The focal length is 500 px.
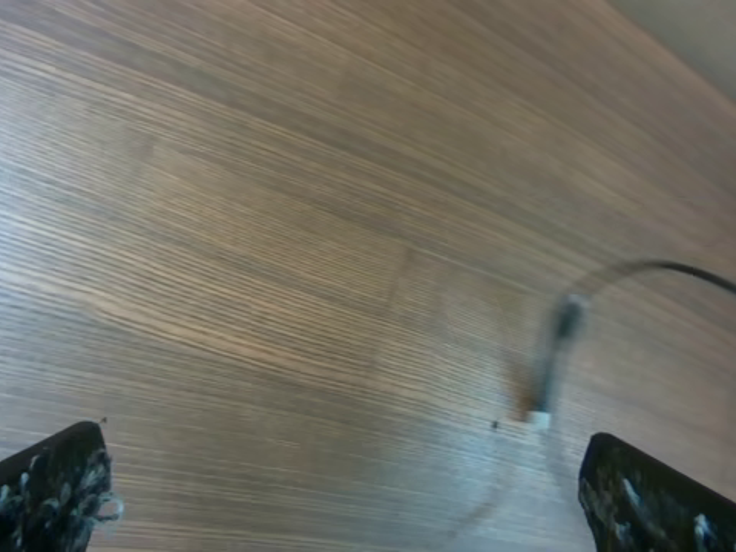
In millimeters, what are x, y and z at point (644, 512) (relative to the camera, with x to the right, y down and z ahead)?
(43, 37, 78)

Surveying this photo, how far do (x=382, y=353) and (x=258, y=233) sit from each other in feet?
0.35

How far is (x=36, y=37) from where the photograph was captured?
0.24 m

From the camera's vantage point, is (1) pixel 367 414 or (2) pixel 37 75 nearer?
(2) pixel 37 75

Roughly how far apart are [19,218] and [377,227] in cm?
19.6

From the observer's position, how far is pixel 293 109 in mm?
303

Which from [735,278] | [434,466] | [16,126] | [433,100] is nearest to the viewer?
[16,126]

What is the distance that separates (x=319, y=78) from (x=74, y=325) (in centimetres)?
20.2

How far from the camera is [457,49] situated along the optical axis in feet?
1.20

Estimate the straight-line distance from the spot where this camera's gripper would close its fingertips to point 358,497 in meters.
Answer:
0.23

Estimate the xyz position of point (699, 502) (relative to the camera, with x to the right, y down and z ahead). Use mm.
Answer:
(45, 31, 68)

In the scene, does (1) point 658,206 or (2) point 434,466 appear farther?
(1) point 658,206

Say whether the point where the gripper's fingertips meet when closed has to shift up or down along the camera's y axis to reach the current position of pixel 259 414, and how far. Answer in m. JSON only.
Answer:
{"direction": "down", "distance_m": 0.044}

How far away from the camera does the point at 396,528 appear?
0.31 meters

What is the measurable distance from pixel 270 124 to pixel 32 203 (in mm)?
133

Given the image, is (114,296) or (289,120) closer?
(114,296)

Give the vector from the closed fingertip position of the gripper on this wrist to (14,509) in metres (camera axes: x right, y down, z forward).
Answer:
(-0.046, -0.001, -0.027)

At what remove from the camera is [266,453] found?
275 millimetres

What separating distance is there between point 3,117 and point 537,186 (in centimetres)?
34.3

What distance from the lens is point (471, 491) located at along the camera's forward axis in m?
0.33

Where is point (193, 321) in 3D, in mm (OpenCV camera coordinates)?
(-94, 24, 265)

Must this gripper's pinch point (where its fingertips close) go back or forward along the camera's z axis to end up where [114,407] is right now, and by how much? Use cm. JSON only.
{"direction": "forward", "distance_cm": 14.9}

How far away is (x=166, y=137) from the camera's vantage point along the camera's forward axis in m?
0.27

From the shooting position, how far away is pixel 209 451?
262 mm

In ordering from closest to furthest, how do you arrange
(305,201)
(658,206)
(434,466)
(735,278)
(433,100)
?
(305,201) < (434,466) < (433,100) < (658,206) < (735,278)

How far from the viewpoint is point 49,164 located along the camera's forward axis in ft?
0.79
